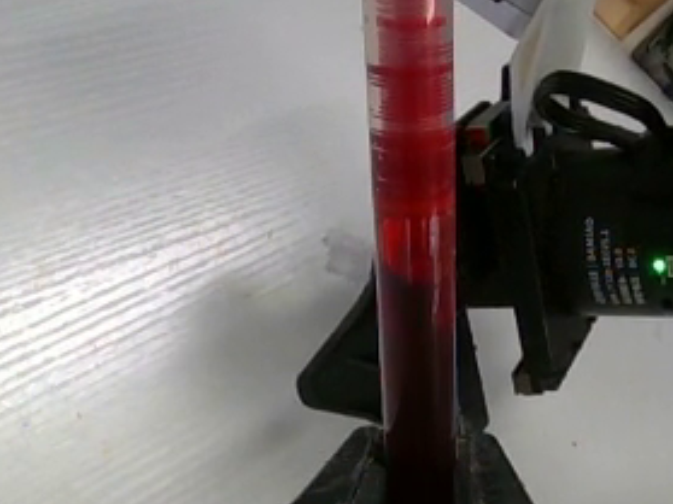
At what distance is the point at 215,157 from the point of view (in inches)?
16.21

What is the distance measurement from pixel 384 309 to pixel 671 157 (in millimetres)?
185

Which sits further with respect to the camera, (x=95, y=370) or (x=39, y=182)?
(x=39, y=182)

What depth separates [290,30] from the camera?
0.459 meters

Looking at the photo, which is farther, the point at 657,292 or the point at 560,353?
the point at 560,353

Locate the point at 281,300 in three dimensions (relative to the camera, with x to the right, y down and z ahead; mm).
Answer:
(-22, 21, 395)

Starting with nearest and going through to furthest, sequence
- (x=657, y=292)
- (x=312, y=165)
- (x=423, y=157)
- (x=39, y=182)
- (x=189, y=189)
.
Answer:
(x=423, y=157)
(x=657, y=292)
(x=39, y=182)
(x=189, y=189)
(x=312, y=165)

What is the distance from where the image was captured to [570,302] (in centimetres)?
30.0

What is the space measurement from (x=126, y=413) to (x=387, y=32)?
0.273 m

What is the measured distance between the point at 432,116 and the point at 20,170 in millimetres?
299

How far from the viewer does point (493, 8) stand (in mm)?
285

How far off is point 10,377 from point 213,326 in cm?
7.6

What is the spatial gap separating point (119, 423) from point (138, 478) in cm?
2.1

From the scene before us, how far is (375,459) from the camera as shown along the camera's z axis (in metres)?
0.126

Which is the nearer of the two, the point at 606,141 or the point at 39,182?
the point at 606,141

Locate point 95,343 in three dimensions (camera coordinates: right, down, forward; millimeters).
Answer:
(-87, 34, 357)

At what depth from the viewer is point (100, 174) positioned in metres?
0.388

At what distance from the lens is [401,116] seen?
105 millimetres

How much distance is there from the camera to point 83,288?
1.196ft

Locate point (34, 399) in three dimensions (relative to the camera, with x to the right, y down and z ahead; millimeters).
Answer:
(-104, 52, 340)

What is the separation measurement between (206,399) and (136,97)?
13.1 cm

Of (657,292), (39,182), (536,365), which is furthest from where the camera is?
(39,182)

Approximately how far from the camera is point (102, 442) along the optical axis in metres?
0.342
